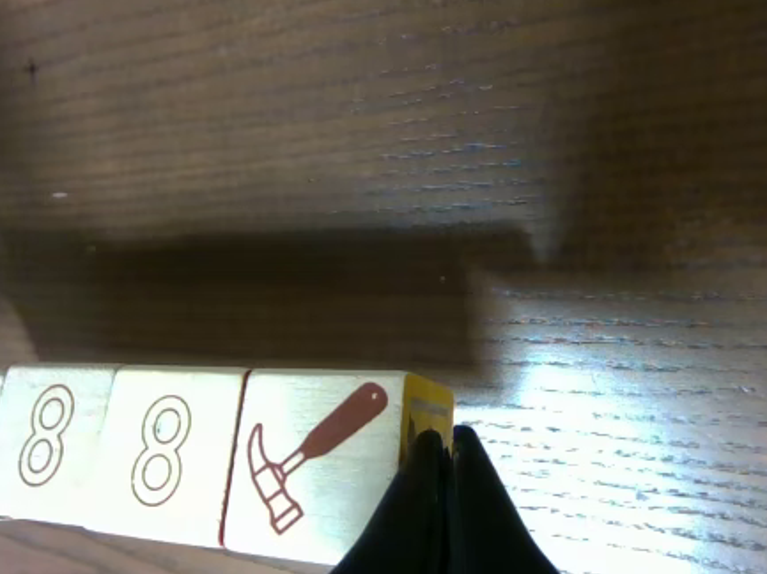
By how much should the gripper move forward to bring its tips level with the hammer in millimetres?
7 mm
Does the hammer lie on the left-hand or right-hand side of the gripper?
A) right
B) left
B)
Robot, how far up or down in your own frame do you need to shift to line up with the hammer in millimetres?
10 mm up
